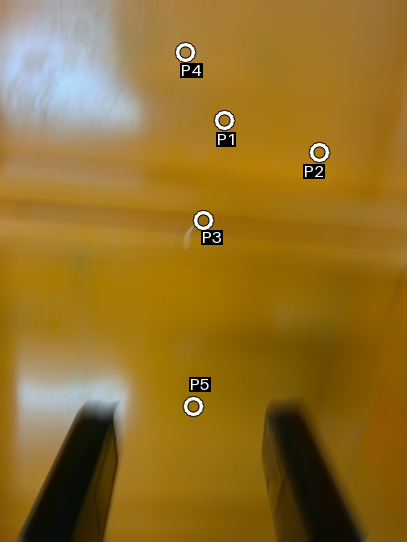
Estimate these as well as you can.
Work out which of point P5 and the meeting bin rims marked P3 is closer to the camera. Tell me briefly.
The meeting bin rims marked P3.
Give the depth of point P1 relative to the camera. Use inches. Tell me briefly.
Looks like 8.0 inches.
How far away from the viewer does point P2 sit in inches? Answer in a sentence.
The depth is 8.3 inches.
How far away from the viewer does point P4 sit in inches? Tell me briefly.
Close to 7.6 inches.
